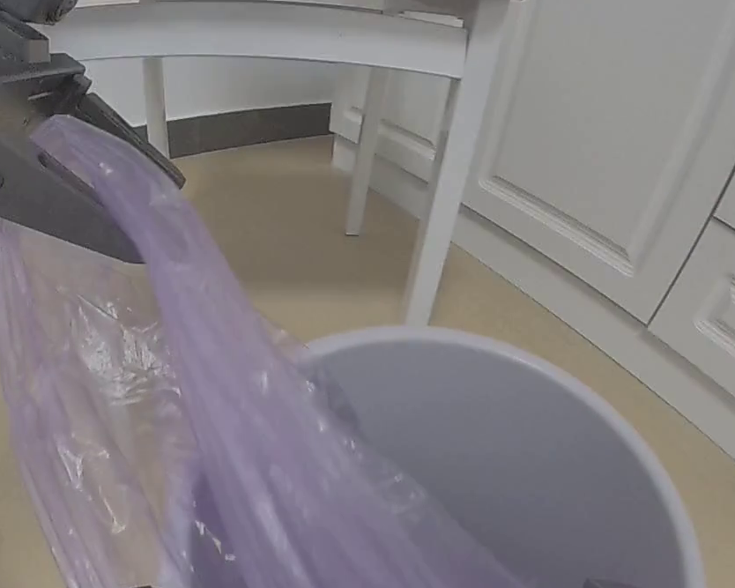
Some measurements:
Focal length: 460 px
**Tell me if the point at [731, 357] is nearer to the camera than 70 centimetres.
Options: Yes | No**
Yes

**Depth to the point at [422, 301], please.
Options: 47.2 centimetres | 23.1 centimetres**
47.2 centimetres

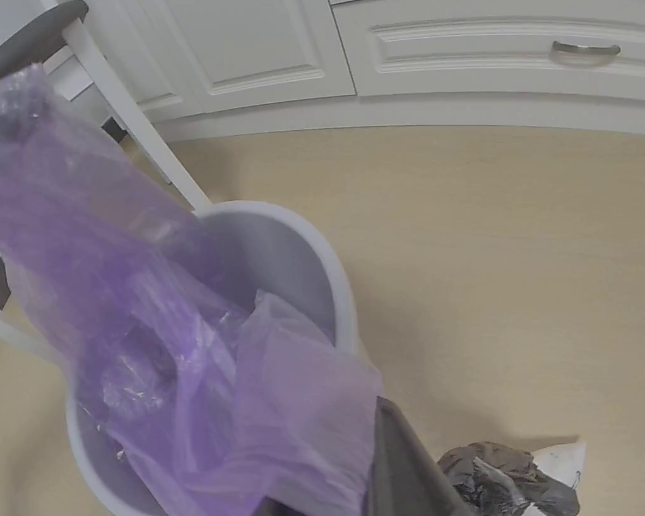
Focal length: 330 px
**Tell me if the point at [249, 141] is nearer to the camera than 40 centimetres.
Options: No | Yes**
No

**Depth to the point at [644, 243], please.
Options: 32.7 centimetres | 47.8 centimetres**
32.7 centimetres

